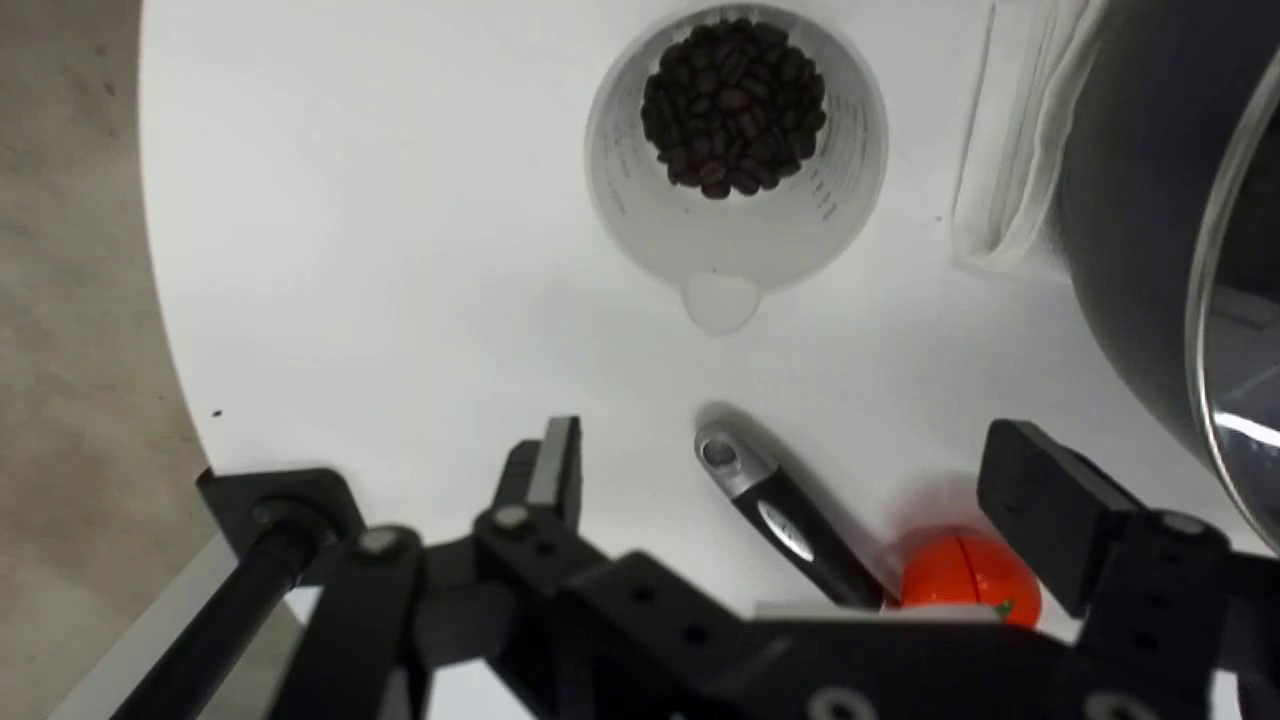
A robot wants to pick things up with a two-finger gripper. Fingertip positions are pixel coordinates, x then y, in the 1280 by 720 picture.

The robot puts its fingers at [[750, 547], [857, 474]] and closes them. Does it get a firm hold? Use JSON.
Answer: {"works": true}

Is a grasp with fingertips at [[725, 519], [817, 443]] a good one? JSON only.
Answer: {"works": true}

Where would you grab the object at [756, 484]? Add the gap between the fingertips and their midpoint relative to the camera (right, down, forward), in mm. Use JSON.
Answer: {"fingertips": [[716, 524], [868, 483]], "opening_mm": 75, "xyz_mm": [70, 67, 346]}

